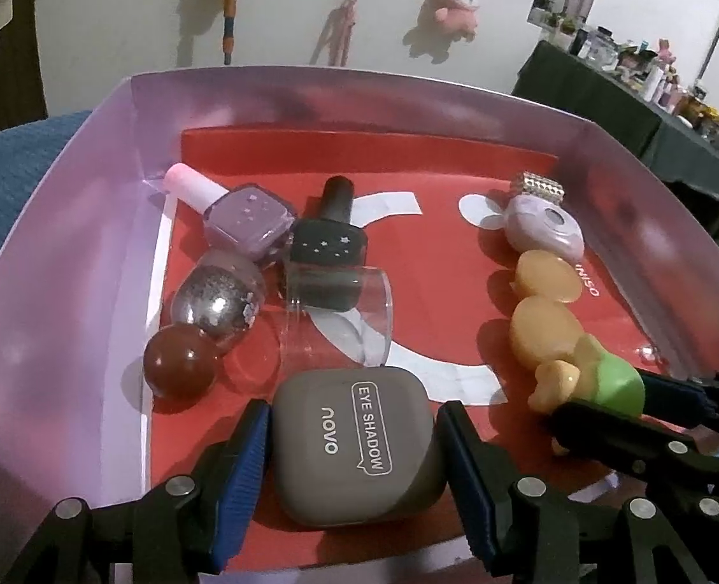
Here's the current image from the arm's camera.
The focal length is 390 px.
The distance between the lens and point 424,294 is eighteen centimetres.
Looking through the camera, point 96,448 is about ten centimetres away.
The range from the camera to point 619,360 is thirteen centimetres.
